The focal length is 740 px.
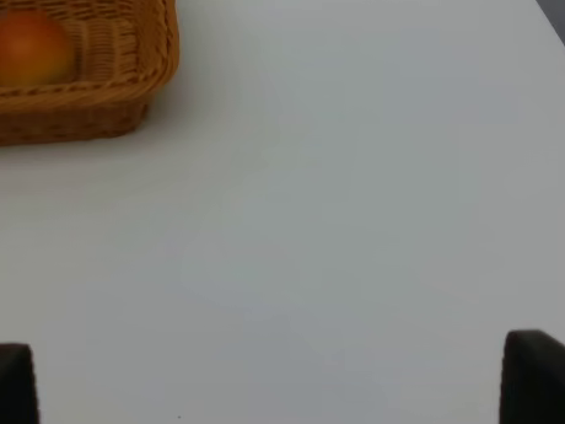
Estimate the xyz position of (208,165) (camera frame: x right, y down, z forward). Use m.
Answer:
(-0.053, -0.034, 0.529)

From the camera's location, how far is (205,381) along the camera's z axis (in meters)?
0.417

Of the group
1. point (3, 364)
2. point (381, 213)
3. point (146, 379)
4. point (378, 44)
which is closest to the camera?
point (3, 364)

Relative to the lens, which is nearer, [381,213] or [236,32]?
[381,213]

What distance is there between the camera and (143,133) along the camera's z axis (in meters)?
0.550

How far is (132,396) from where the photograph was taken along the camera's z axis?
41.0cm

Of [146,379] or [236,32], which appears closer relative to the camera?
[146,379]

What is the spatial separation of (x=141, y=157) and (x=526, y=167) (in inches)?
10.73

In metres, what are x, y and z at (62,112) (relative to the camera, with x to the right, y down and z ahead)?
(-0.151, -0.068, 0.501)

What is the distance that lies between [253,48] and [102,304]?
0.272 meters

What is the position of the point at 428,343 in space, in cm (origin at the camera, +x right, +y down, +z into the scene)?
(8.3, 7.5, 43.6)

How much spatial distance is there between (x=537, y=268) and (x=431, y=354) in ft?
0.314

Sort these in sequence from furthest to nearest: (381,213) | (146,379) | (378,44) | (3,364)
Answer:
(378,44), (381,213), (146,379), (3,364)

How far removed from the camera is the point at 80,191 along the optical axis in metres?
0.510

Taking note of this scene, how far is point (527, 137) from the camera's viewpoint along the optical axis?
552 millimetres

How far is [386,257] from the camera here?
1.564 feet

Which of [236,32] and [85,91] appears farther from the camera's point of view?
[236,32]

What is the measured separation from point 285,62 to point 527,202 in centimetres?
22.2

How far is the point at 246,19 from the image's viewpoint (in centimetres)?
64.8

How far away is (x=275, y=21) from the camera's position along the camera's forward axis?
2.122ft

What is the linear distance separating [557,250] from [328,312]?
154 mm

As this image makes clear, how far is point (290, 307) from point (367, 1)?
336 mm

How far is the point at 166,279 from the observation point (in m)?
0.462
